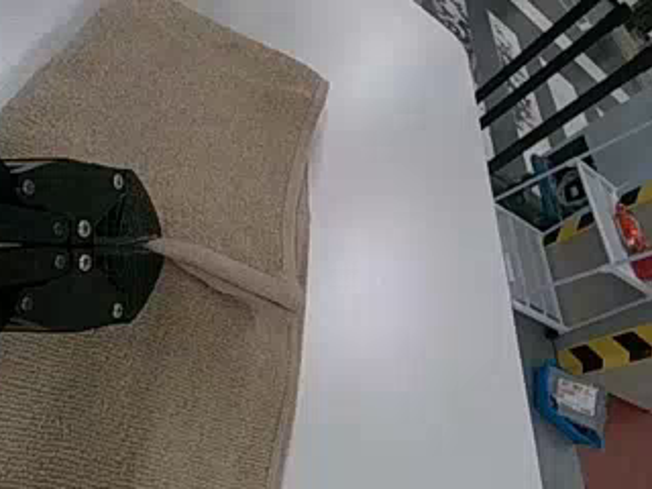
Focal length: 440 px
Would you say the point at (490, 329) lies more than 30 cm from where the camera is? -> Yep.
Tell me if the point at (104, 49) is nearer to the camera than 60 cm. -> Yep.
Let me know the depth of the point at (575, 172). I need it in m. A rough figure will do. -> The point at (575, 172) sits about 2.40 m away.
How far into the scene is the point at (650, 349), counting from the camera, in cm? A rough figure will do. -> Roughly 176 cm.
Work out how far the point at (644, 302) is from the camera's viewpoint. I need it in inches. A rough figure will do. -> Close to 71 in.
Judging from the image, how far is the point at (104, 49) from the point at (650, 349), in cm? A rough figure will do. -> Around 212 cm.
